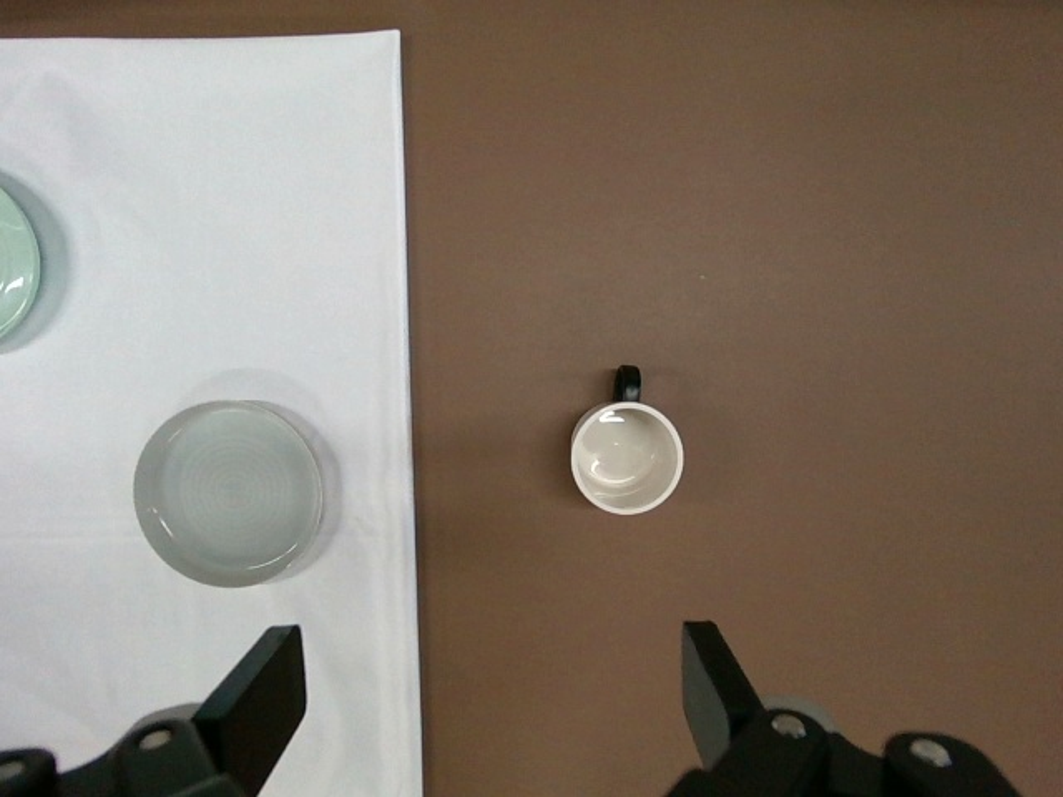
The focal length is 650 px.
<question>the plate located at (226, 482) how wide
In centimetres, please.</question>
<answer>18.3 centimeters</answer>
<question>Using depth, how far is the plate located at (226, 482) from the cup located at (625, 444), in centimetres?</question>
<answer>39.3 centimeters</answer>
<question>Estimate depth: the cup located at (625, 444). In centimetres, please.</question>
<answer>62.3 centimeters</answer>
<question>What's the camera's distance to the plate located at (226, 482), in centimetres?</question>
<answer>63.0 centimeters</answer>
